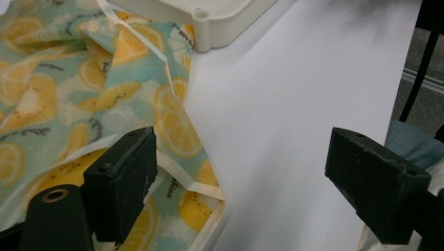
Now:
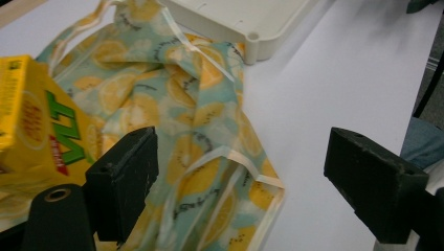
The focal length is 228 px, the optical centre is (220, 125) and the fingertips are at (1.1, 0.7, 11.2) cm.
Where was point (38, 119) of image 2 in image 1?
out of view
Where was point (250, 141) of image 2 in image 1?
[178, 135]
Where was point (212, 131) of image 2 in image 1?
[110, 115]
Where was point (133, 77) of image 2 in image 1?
[42, 58]
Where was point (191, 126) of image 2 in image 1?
[92, 112]
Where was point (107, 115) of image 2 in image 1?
[6, 106]
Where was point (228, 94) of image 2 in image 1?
[150, 73]
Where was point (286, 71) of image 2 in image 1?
[245, 60]
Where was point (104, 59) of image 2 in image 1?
[17, 40]
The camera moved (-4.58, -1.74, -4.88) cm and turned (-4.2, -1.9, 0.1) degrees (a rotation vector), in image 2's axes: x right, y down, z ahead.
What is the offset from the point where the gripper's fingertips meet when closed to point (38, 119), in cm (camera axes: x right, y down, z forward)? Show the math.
Match in image 1: out of view, so can't triangulate
Estimated depth: about 13.2 cm
Right of the camera: about -10.7 cm
Down from the camera: about -0.3 cm
Offset = (right, down, depth) - fingertips = (-10.7, -0.3, 13.2) - (1.1, 0.7, 11.2) = (-11.8, -1.0, 2.0) cm
Between the fingers? no
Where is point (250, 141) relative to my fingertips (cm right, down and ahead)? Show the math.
Match in image 1: (178, 135)
Lens distortion: small
With the camera's turn undone = (178, 135) rotated by (4.2, 1.9, -0.1) degrees = (186, 118)
Parallax in x = 186 - 250 = -64 px
Pixels from centre = 186 - 220 = -34 px
Depth = (focal length * move right - pixels from centre * move ahead) / parallax = (228 * (-4.58) - (-34) * (-4.88)) / (-64) = (-1044.24 - 165.92) / (-64) = -1210.16 / (-64) = 18.9 cm
Right of the camera = (x - centre x) * depth / focal length = (250 - 220) * 18.9 / 228 = 2.5 cm
Down from the camera = (y - centre y) * depth / focal length = (141 - 125) * 18.9 / 228 = 1.3 cm
Offset = (right, down, depth) - fingertips = (2.5, 1.3, 18.9) - (1.1, 0.7, 11.2) = (1.4, 0.6, 7.7) cm
Between the fingers? no
